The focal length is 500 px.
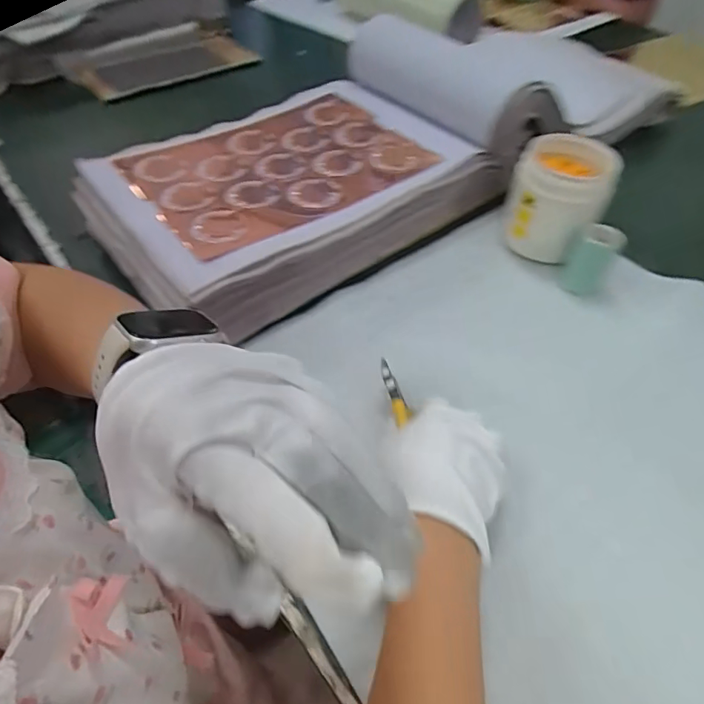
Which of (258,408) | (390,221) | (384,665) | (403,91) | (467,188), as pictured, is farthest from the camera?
(403,91)

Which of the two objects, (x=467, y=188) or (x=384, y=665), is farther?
(x=467, y=188)

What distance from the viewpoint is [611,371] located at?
1.447ft

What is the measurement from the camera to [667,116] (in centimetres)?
75.6

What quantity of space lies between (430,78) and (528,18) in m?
0.448

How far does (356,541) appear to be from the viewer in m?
0.159

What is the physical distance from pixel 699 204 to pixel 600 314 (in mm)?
404

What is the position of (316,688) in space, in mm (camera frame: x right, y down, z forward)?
(-30, 277, 416)

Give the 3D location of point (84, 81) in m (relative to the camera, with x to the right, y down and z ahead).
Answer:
(-0.436, -0.442, 0.822)

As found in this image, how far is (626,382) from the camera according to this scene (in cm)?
43.5

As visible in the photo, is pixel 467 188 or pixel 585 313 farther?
pixel 467 188

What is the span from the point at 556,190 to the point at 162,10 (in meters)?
0.841

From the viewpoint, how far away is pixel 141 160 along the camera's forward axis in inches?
21.13

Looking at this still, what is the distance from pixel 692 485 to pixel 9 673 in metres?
0.432

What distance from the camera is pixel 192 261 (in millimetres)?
451

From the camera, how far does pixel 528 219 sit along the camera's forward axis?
0.526 metres

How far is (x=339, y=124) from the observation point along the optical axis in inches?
24.43

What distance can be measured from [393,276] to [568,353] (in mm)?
191

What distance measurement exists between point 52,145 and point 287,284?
0.514 m

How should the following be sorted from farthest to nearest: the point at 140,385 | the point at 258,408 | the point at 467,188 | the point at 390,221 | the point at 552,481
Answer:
the point at 467,188 → the point at 390,221 → the point at 552,481 → the point at 140,385 → the point at 258,408

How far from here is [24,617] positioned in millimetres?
206

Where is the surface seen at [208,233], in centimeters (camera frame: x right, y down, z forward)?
(-13.6, -11.2, 47.8)
